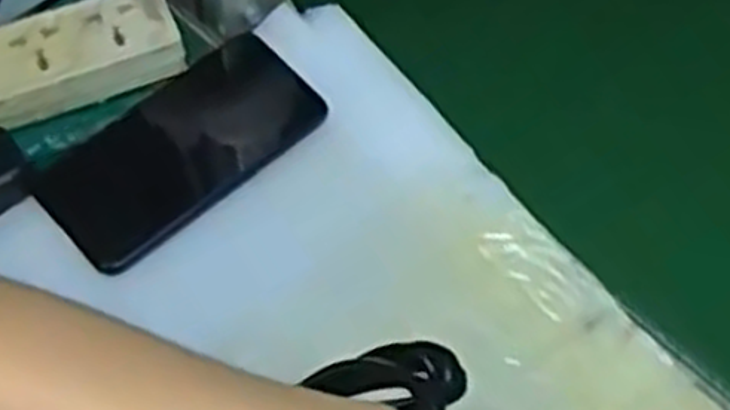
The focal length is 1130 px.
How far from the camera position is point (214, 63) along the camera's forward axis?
716 millimetres

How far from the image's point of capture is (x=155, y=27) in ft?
2.143

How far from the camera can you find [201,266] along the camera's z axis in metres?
0.595

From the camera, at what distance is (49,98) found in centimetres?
64.0

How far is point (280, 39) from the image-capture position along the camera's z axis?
0.659 meters

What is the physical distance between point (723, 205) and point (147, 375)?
1.862 feet

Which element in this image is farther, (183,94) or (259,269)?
(183,94)

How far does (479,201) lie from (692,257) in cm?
24.7

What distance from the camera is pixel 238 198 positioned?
61.2 cm

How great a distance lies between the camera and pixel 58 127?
0.659 meters

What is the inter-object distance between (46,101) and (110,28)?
5.7 cm

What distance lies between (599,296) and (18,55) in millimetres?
353

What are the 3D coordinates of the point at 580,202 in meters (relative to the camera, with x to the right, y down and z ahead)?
(0.149, -0.001, 0.784)

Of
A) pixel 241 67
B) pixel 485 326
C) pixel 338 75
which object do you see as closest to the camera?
pixel 485 326

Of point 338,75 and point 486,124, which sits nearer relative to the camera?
point 338,75

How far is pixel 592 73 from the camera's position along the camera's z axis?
76.4 centimetres

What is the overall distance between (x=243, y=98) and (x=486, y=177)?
7.94 inches

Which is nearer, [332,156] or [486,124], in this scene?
[332,156]

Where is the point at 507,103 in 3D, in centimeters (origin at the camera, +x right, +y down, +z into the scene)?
(9.6, -6.9, 76.6)

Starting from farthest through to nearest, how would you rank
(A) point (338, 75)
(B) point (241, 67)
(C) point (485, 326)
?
(B) point (241, 67) → (A) point (338, 75) → (C) point (485, 326)

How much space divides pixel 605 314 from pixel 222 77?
11.51 inches

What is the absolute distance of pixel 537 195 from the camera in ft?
2.566

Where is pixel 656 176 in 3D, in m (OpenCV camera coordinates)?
(0.199, -0.020, 0.777)
